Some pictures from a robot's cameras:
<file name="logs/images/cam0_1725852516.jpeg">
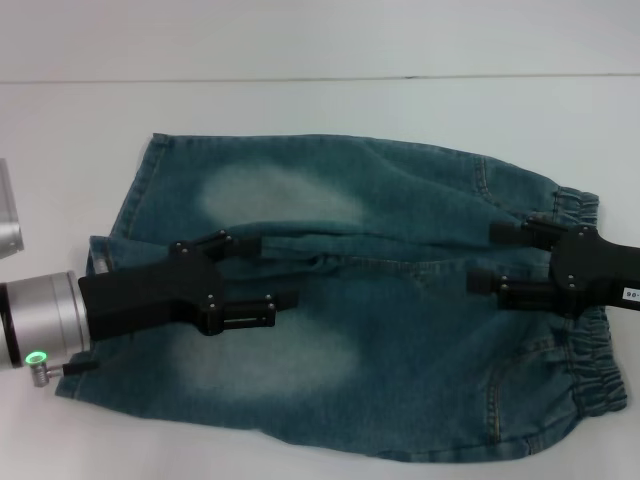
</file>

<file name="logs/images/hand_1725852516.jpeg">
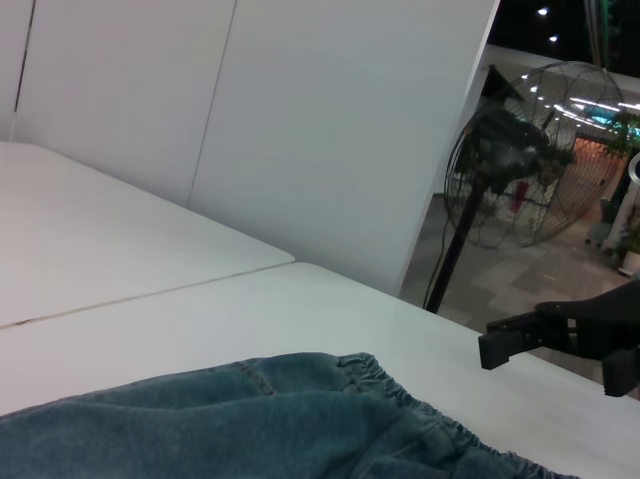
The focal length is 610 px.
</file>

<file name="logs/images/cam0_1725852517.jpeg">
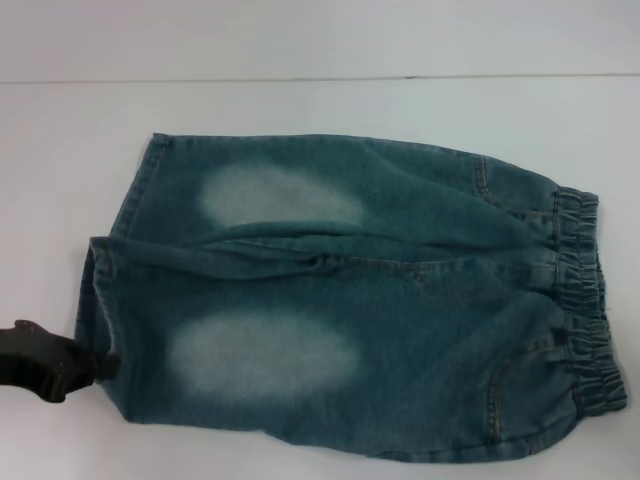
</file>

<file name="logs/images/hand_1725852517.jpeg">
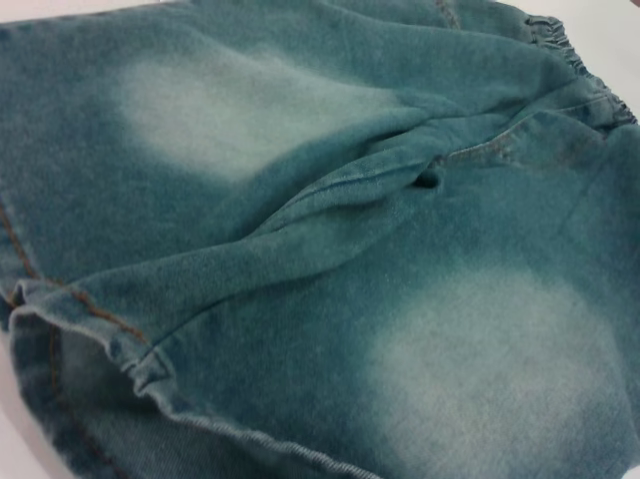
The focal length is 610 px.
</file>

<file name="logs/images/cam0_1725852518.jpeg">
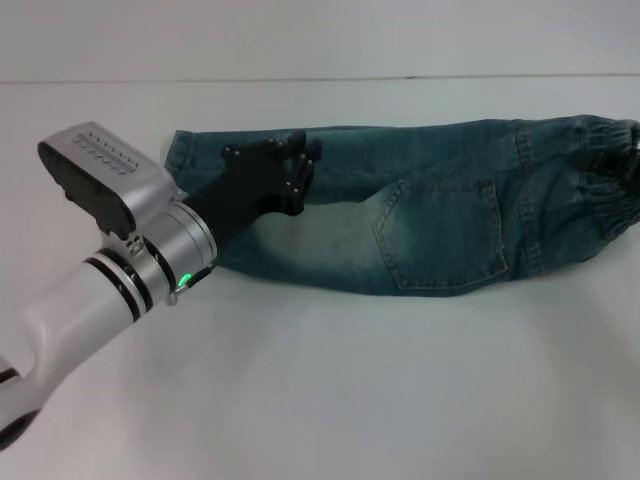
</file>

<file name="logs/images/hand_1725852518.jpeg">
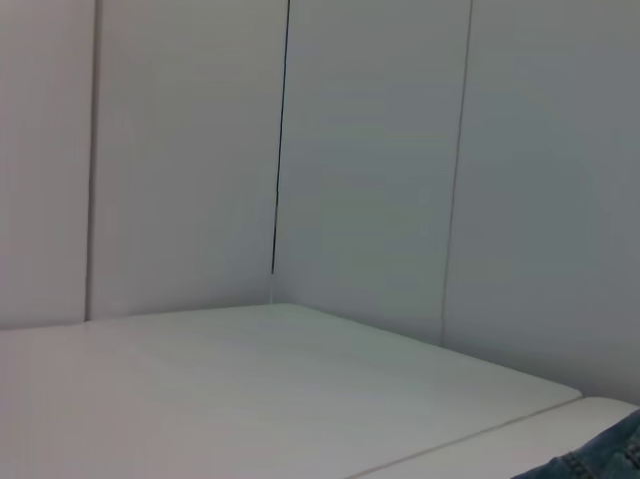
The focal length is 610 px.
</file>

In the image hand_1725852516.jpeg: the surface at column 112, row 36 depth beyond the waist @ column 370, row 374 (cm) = 50.4
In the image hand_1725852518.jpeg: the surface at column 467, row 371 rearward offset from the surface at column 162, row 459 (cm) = 28.8
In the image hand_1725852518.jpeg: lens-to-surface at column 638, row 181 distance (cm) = 70.9
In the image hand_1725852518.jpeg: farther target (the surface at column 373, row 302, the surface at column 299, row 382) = surface at column 373, row 302
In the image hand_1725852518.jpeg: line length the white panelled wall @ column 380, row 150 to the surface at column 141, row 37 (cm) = 39.8
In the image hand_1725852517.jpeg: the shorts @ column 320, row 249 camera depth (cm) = 27.5
